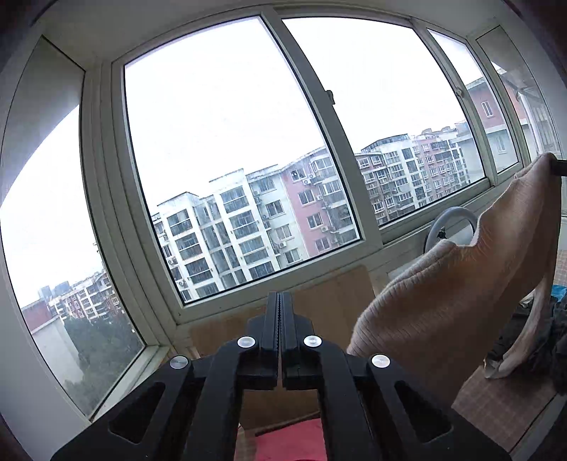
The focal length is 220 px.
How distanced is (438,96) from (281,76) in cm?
80.1

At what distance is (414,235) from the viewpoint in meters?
0.620

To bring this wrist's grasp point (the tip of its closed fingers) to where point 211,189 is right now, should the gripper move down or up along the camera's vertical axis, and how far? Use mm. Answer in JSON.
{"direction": "up", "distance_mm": 198}

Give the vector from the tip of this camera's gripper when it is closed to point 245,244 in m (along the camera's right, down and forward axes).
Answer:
(-0.116, -0.021, 0.545)

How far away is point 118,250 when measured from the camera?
0.588 meters

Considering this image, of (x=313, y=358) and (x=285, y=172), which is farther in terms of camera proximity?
(x=285, y=172)

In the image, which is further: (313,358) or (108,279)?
(108,279)

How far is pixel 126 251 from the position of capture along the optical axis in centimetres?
59.9

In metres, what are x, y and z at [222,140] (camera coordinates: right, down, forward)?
(-0.198, -0.330, 0.646)

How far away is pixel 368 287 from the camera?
572mm

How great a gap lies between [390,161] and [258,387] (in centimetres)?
82.6

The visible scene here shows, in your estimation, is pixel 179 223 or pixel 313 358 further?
pixel 179 223

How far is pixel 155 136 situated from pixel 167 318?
636mm

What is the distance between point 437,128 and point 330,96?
1.782 feet

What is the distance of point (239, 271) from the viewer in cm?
67.7

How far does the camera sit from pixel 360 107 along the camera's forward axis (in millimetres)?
665

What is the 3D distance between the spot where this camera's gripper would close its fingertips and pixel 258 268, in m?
0.557

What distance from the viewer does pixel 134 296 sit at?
0.592 meters

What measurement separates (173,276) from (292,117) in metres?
0.664

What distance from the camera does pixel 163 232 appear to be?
2.139 ft

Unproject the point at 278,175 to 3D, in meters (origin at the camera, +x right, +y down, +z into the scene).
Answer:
(-0.012, -0.204, 0.664)

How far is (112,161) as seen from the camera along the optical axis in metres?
0.574

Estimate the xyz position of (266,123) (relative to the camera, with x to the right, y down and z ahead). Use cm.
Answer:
(-5.2, -38.6, 64.6)

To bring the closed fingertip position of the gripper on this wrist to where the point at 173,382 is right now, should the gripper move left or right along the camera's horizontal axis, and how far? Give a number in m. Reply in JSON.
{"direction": "left", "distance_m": 0.035}
